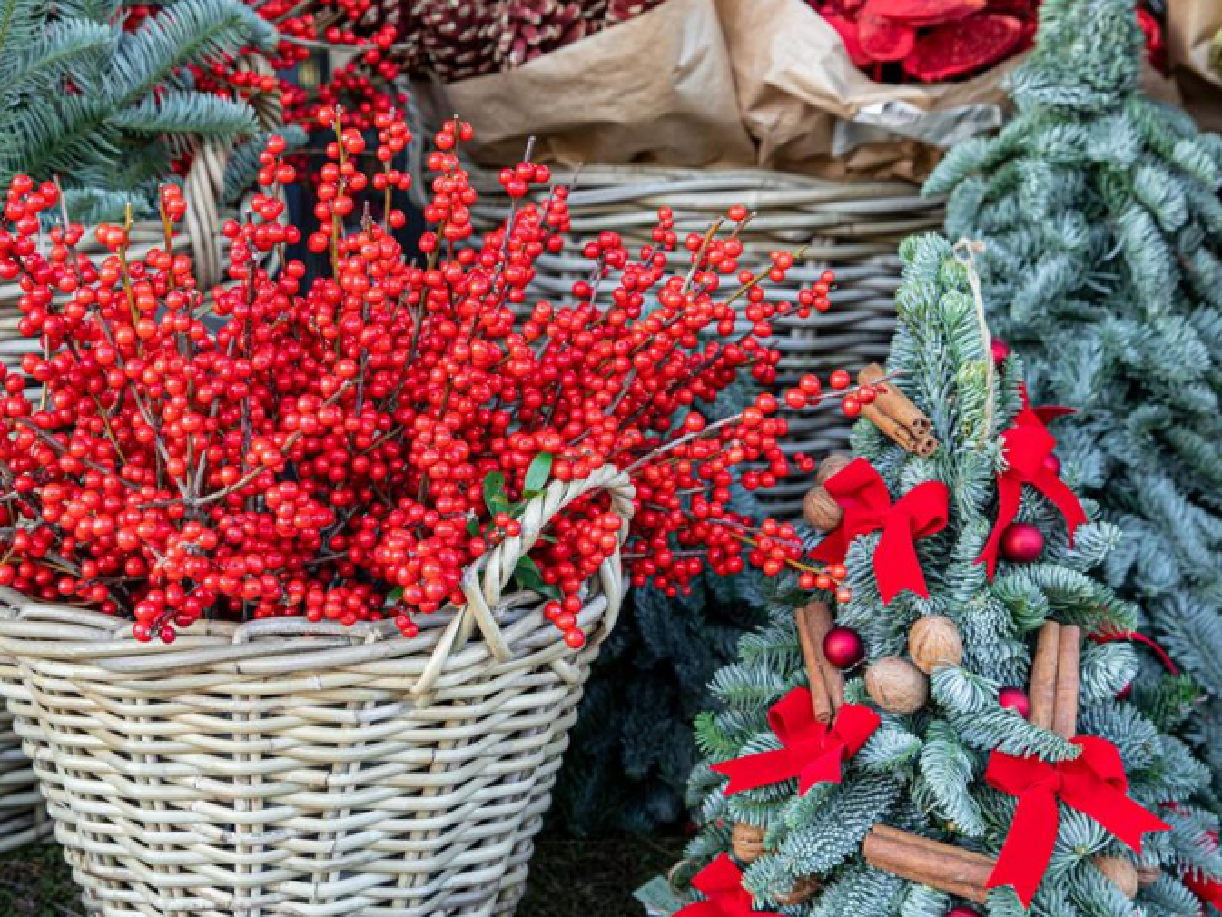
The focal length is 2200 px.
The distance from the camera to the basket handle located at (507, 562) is 129.0 centimetres.
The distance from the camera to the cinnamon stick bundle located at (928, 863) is 132.5 centimetres.
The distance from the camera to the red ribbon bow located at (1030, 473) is 138.2 centimetres.
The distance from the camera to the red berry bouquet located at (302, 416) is 124.2 centimetres.
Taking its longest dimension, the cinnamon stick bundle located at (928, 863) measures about 8.0 centimetres.
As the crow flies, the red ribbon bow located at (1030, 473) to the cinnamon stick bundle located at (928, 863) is 25.3 centimetres.
